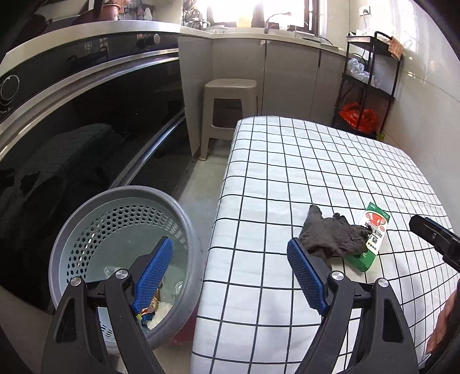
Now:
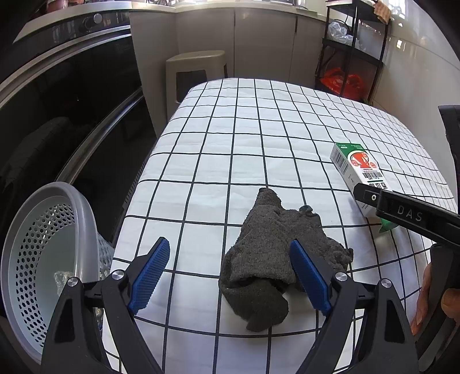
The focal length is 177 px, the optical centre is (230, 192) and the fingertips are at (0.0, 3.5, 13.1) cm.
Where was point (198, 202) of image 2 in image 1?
[272, 211]
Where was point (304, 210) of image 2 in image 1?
[335, 216]
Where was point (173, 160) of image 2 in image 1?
[249, 182]
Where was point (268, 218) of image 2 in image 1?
[317, 220]
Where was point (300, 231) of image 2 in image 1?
[335, 227]
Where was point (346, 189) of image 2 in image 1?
[358, 208]
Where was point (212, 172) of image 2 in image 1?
[277, 193]
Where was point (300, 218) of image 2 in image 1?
[333, 221]
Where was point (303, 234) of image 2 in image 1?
[337, 228]
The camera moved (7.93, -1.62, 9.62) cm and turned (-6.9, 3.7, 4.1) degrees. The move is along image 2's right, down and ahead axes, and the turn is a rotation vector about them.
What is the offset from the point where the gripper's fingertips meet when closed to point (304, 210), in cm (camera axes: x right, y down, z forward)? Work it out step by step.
Same point in image 1: (335, 216)
Lens distortion: too large to triangulate
Estimated depth ≈ 15.2 cm
Right of the camera ≈ 6.8 cm
Down from the camera ≈ 1.7 cm
From the fingertips = (right, down, depth) - fingertips = (6.8, 1.7, 15.2) - (0.0, 3.5, 13.1) = (6.8, -1.8, 2.1) cm
If I closed now, would that point be between the fingertips? no
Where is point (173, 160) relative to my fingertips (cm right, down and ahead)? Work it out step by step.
Same point in image 1: (249, 182)
Lens distortion: small
Without the rotation = (249, 182) rotated by (6.9, -3.7, -4.1) degrees = (236, 160)
Parallax in x = 236 - 173 = 63 px
Pixels from centre = 236 - 230 = 6 px
Depth = (focal length · move right - pixels from centre · move ahead) / parallax = (177 · 7.93 - 6 · 9.62) / 63 = (1403.61 - 57.72) / 63 = 1345.89 / 63 = 21.4 cm
Right of the camera ≈ -7.1 cm
Down from the camera ≈ -4.0 cm
From the fingertips = (right, down, depth) - fingertips = (-7.1, -4.0, 21.4) - (0.0, 3.5, 13.1) = (-7.1, -7.5, 8.3) cm
If I closed now, would that point be between the fingertips? no
